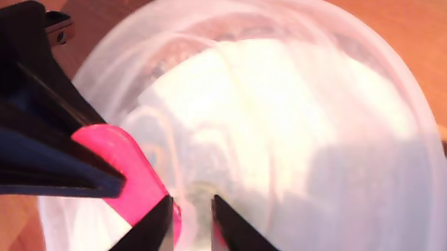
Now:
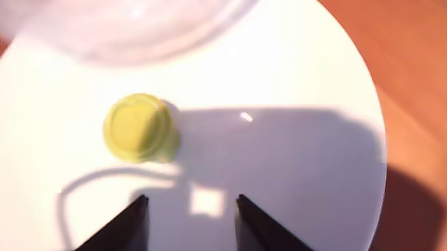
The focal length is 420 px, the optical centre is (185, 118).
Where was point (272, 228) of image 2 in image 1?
on the gripper
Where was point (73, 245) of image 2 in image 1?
out of view
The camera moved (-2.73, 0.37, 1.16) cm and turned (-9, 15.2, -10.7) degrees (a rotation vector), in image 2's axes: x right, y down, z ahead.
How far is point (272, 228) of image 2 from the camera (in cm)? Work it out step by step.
Same point in image 1: it moves with the camera, so can't triangulate
Estimated depth: about 10.7 cm
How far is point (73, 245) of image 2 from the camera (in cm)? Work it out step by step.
Same point in image 1: out of view, so can't triangulate
Estimated depth: about 20.2 cm
